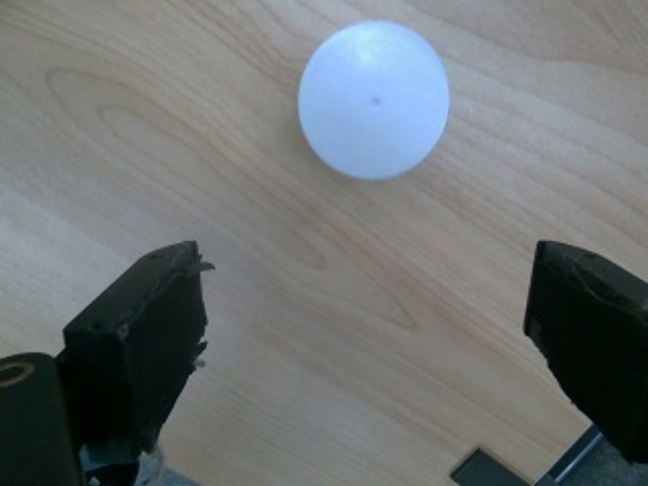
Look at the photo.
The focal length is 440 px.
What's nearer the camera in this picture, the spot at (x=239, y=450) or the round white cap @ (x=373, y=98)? The round white cap @ (x=373, y=98) is closest.
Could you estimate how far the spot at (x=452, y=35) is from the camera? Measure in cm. 16.0 cm or so.
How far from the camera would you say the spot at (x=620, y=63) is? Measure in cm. It's roughly 16.4 cm from the lens.
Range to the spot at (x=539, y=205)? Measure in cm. It's 17.8 cm away.
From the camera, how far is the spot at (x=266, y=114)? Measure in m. It's 0.166 m away.
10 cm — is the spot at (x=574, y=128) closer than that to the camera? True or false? False
